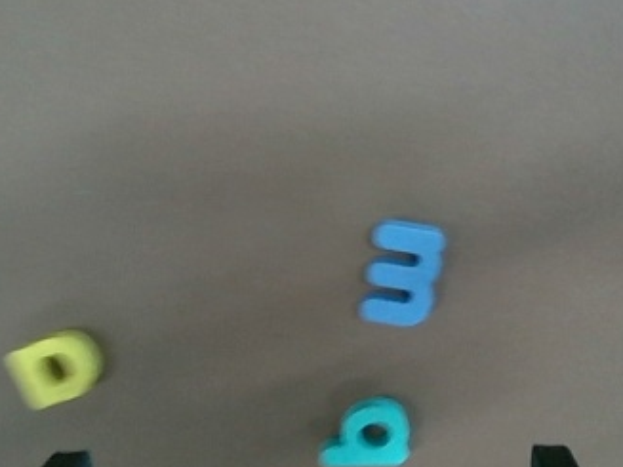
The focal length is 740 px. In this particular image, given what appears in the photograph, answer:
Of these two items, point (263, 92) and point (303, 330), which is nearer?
point (263, 92)

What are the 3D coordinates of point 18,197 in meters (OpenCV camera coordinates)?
(-0.100, -0.013, 0.259)

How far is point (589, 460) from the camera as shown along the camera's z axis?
0.28m

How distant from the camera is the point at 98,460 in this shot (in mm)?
287

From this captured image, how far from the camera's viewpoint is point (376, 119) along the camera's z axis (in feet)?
0.81

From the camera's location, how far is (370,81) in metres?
0.24

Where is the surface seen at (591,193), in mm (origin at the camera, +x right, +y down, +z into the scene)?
(98, -14, 252)

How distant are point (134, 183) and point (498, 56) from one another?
13.1cm

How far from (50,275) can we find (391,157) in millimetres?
126

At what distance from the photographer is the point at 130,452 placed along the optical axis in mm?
285

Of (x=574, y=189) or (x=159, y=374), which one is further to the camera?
(x=159, y=374)

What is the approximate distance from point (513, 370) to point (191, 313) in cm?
11.9

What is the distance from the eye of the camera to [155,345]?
0.896ft

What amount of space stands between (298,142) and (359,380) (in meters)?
0.09

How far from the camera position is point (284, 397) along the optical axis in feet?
0.91

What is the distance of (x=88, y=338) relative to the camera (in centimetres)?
27.3

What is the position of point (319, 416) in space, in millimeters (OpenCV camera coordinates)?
(3, 67, 279)

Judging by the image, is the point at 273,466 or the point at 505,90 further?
the point at 273,466

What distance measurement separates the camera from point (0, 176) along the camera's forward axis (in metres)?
0.26

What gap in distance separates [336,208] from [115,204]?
7.6cm

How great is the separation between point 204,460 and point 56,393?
2.34 inches
